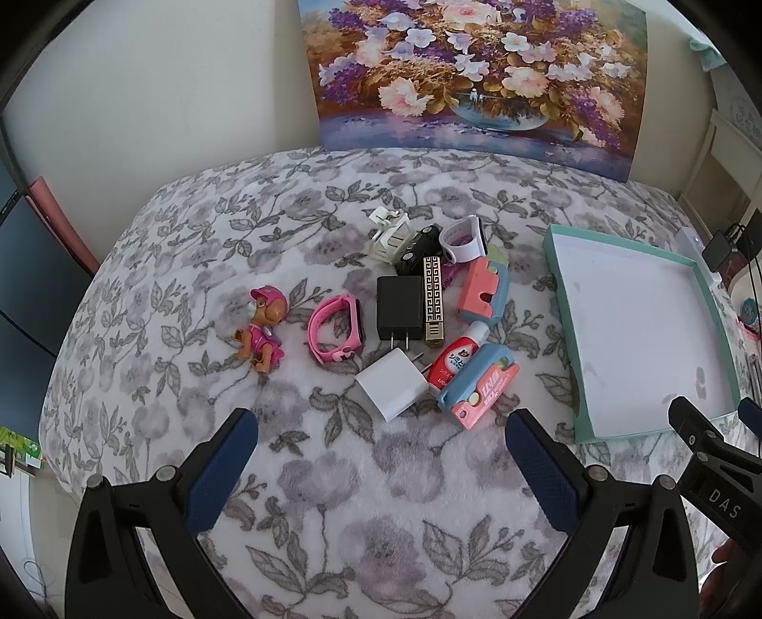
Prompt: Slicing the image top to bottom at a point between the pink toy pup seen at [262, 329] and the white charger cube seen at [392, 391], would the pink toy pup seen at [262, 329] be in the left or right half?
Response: left

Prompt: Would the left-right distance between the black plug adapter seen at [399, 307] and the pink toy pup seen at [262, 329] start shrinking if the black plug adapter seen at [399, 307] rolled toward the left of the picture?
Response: yes

